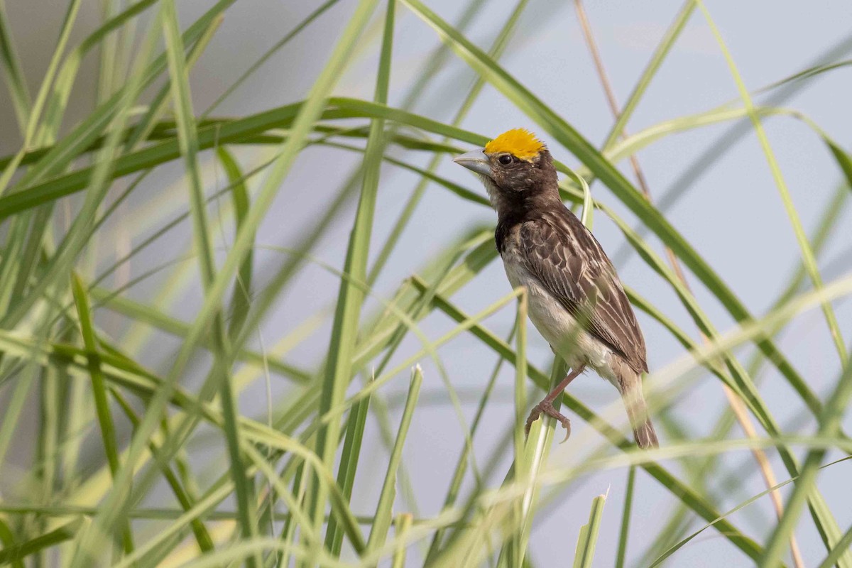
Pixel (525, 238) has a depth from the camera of eighteen inches.
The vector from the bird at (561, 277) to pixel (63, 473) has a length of seven inches.
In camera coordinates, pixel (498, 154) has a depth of nineteen inches.
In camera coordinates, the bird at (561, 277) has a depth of eighteen inches.
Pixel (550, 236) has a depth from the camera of eighteen inches.
